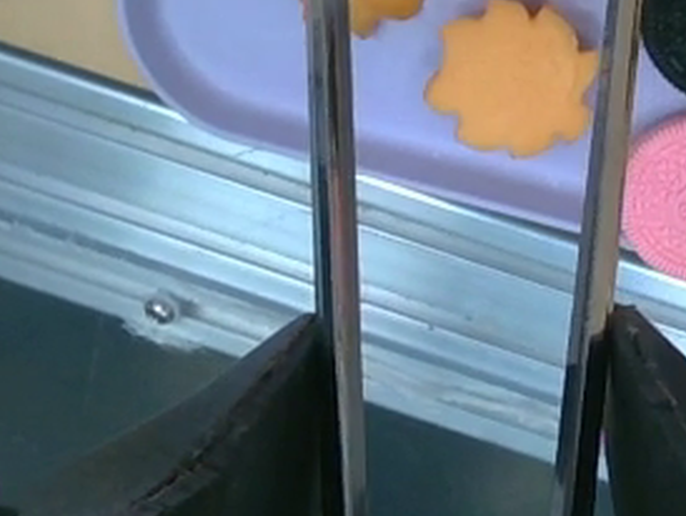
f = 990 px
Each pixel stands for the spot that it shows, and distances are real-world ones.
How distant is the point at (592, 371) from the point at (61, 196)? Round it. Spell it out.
Twenty-four centimetres.
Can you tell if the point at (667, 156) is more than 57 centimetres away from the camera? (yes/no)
No.
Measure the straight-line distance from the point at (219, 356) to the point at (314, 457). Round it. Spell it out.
Twenty-two centimetres.
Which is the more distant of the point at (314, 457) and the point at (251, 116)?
The point at (251, 116).
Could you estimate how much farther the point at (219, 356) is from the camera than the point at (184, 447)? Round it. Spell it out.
Twenty-six centimetres.
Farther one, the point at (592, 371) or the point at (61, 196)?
The point at (61, 196).
